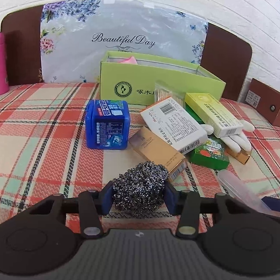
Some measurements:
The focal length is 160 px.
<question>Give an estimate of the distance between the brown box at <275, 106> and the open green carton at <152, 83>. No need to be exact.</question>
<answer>45 cm</answer>
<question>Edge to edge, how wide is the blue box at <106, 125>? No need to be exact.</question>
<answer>6 cm</answer>
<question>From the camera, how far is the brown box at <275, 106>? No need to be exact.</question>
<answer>39 cm</answer>
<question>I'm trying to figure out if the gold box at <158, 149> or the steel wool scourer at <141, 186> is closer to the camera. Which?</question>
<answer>The steel wool scourer</answer>
